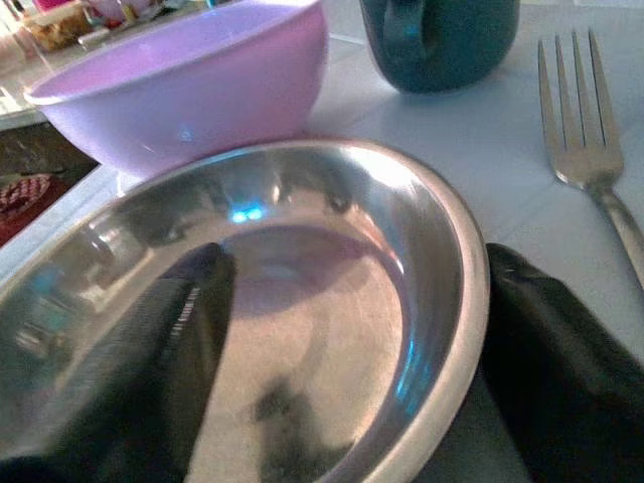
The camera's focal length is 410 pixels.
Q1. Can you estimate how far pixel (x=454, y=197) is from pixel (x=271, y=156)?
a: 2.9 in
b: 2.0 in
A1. a: 2.9 in

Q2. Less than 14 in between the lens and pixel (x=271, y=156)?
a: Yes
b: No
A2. a: Yes

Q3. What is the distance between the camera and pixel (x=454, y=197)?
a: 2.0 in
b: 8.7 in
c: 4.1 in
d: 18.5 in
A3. c: 4.1 in

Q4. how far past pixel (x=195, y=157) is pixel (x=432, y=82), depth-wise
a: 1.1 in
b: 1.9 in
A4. a: 1.1 in

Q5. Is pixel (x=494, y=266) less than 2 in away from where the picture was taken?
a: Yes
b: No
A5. b: No

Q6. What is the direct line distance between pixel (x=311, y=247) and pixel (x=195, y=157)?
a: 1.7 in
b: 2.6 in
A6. b: 2.6 in

